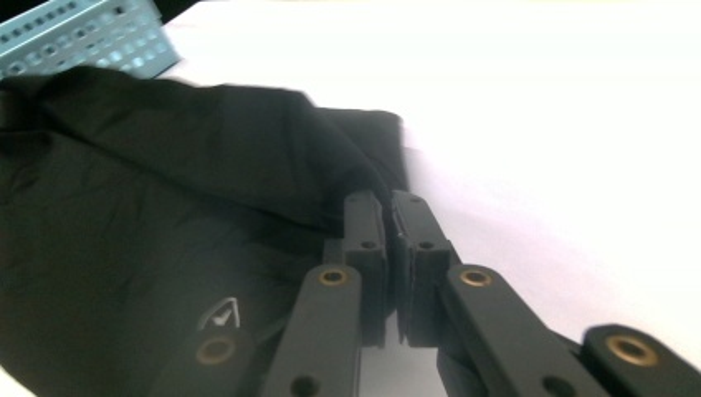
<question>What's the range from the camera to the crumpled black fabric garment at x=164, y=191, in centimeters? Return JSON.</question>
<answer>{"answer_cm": 18.8}</answer>
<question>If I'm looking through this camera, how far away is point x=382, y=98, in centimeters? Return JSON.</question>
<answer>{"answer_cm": 25.9}</answer>
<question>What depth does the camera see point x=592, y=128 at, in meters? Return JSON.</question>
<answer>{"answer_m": 0.190}</answer>
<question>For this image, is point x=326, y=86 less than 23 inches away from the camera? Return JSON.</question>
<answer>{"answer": true}</answer>
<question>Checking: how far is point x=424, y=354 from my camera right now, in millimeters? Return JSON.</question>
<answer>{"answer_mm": 141}</answer>
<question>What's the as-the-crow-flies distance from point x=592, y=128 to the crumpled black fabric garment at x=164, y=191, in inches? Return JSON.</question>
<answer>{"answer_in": 9.0}</answer>
